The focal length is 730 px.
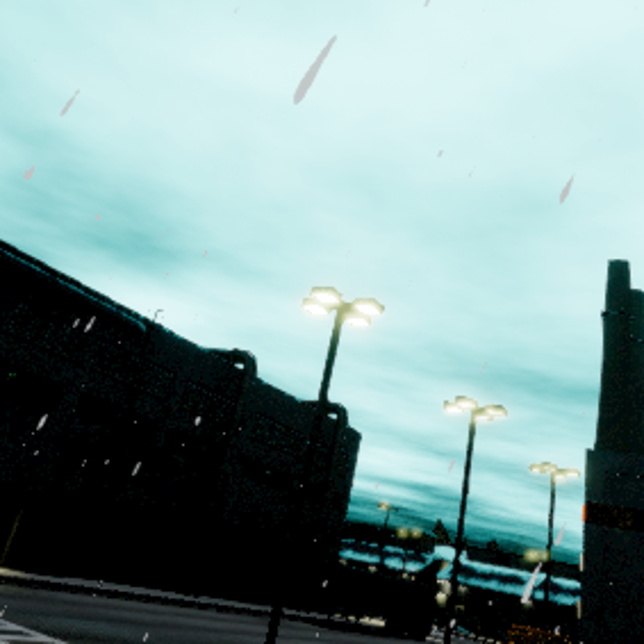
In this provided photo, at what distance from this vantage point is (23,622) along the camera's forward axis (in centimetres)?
2523

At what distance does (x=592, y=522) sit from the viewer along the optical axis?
36.5 meters

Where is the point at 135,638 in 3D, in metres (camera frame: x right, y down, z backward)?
(-6.27, 10.40, -27.33)

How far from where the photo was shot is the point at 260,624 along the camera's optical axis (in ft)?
145

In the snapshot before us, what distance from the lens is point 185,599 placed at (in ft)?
152

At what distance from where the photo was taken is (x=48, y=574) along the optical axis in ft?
138

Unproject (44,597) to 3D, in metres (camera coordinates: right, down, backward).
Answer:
(-11.60, 11.13, -33.62)

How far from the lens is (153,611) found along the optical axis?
3835cm

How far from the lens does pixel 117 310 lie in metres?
44.3

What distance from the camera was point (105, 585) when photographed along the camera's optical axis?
141 ft

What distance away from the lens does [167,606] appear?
4255cm
